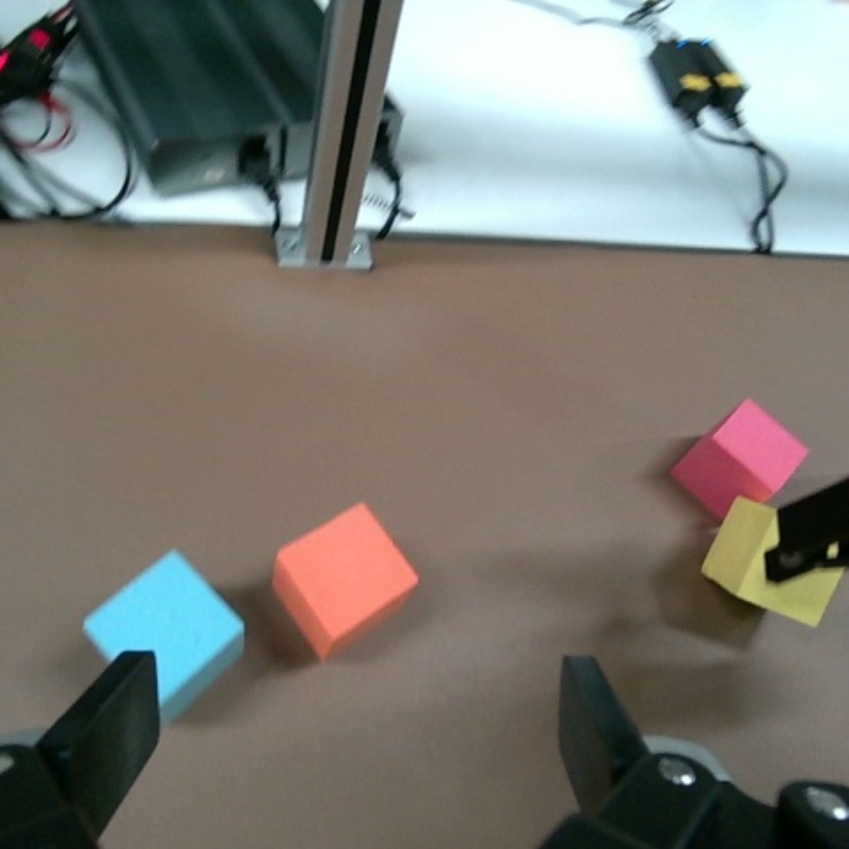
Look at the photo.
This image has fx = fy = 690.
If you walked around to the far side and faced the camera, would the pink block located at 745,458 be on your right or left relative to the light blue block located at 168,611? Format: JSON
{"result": "left"}
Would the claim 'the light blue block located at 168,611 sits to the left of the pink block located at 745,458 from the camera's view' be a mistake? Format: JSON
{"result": "no"}
